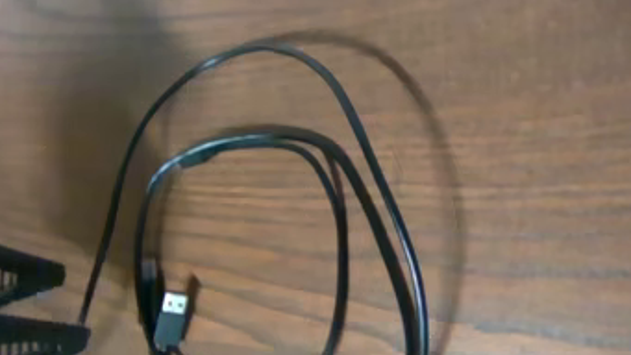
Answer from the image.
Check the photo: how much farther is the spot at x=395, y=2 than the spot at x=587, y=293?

Seen from the camera, the spot at x=395, y=2 lies further off than the spot at x=587, y=293 by about 7.3 cm.

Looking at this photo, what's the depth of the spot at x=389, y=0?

From the viewpoint of this photo, the spot at x=389, y=0 is 32.4 cm away.

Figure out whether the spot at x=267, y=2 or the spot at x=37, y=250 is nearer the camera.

Comparing the spot at x=37, y=250 and the spot at x=267, y=2, the smaller distance from the camera belongs to the spot at x=267, y=2.

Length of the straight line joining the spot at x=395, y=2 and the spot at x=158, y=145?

Taking depth into account, the spot at x=395, y=2 and the spot at x=158, y=145 are 17.9 cm apart.

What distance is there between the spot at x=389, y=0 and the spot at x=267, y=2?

The actual distance between the spot at x=389, y=0 and the spot at x=267, y=2 is close to 8.2 cm.

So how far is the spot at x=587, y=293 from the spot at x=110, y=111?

The segment joining the spot at x=587, y=293 and the spot at x=110, y=111 has a length of 33.0 cm.

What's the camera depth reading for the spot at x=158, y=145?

Looking through the camera, the spot at x=158, y=145 is about 40.3 cm away.

